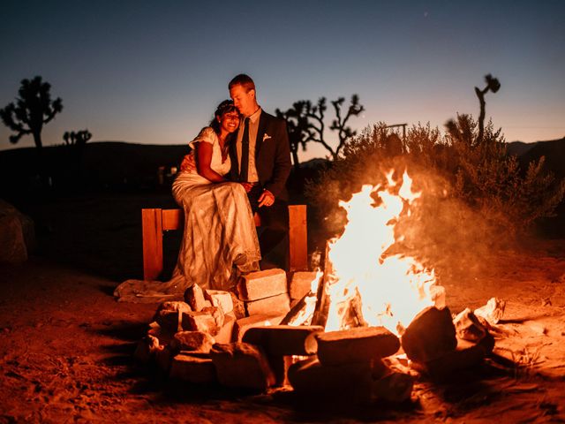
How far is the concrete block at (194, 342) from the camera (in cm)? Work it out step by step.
Endpoints: (170, 340), (213, 344)
Actual span ≈ 32.8 cm
Apparent span = √((213 − 170)² + (344 − 340)²) = 43 px
Focal length ≈ 490 px
Depth = focal length × actual span / apparent span = 490 × 32.8 / 43 = 373.8 cm
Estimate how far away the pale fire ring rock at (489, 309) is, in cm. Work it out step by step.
Endpoints: (479, 319), (504, 301)
Actual span ≈ 26.9 cm
Apparent span = √((504 − 479)² + (319 − 301)²) = 31 px
Depth = focal length × actual span / apparent span = 490 × 26.9 / 31 = 425.2 cm
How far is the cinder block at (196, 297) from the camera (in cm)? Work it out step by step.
Endpoints: (189, 286), (205, 309)
Actual span ≈ 25.6 cm
Apparent span = √((205 − 189)² + (309 − 286)²) = 28 px
Depth = focal length × actual span / apparent span = 490 × 25.6 / 28 = 448.0 cm
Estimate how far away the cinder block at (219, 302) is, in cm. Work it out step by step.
Endpoints: (205, 290), (233, 312)
Actual span ≈ 34.8 cm
Apparent span = √((233 − 205)² + (312 − 290)²) = 36 px
Depth = focal length × actual span / apparent span = 490 × 34.8 / 36 = 473.7 cm
